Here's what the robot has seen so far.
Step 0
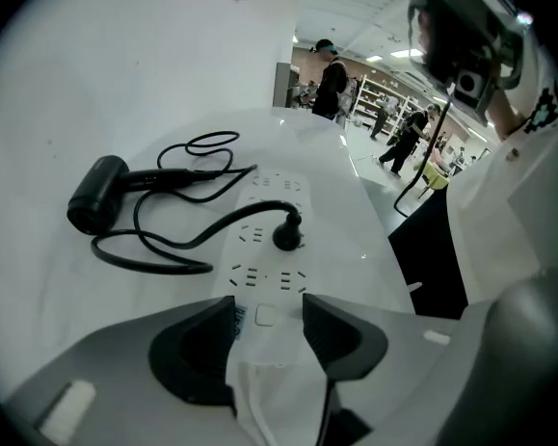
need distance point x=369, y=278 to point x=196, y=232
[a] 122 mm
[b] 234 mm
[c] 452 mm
[b]

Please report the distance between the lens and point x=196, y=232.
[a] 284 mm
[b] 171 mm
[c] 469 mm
[b]

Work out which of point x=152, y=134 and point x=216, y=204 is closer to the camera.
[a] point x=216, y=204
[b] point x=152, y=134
[a]

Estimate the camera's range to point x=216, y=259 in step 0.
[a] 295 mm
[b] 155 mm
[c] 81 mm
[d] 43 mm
[b]

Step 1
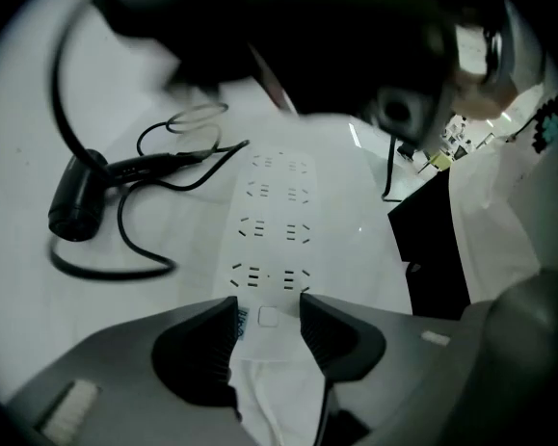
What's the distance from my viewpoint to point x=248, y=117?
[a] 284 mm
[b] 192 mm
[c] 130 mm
[a]

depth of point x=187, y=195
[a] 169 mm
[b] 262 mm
[a]

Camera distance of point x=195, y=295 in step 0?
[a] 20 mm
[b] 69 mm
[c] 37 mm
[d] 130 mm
[d]

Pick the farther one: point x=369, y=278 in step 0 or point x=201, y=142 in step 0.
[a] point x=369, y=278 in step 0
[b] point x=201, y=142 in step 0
[b]

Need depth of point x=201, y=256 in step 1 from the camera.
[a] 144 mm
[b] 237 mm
[a]

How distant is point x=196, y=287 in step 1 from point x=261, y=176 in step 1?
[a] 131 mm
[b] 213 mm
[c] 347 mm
[a]

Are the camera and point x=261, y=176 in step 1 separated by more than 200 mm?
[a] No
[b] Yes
[a]

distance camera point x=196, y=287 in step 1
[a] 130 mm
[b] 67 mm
[a]

